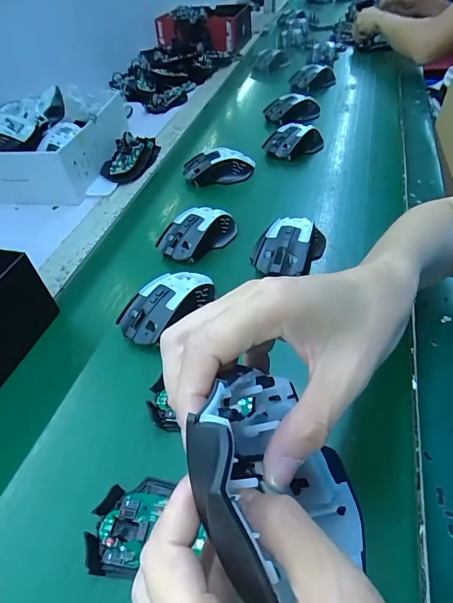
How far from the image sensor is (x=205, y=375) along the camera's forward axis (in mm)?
153

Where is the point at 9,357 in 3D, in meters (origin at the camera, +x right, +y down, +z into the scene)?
(-0.216, 0.055, 0.396)

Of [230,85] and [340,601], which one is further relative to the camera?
[230,85]

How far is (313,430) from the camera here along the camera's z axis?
15.5 cm

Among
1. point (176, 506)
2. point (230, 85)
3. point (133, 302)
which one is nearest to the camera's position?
point (176, 506)

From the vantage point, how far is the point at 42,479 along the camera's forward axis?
1.048ft

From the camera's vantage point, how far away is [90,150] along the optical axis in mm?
643

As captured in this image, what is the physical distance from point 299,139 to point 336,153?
0.221 ft

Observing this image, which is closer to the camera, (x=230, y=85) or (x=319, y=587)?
(x=319, y=587)

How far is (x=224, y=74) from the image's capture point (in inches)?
39.07

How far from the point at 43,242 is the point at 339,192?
43.8 centimetres

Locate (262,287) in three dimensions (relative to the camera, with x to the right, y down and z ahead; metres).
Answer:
(0.015, -0.006, 0.168)

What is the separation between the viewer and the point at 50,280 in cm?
50.0

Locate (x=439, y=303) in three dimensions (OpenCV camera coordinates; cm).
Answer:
(22.7, 0.2, 41.8)

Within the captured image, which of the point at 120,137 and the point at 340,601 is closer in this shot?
the point at 340,601

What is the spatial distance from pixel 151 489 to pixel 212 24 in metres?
1.147

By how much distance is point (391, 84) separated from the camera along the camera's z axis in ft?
2.819

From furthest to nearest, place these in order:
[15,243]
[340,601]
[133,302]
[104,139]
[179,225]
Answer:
1. [104,139]
2. [15,243]
3. [179,225]
4. [133,302]
5. [340,601]

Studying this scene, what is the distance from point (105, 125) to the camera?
677 mm

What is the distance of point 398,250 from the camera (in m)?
0.242

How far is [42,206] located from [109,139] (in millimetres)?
169

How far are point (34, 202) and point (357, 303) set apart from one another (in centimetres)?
61.7

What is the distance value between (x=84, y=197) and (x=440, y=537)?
606mm
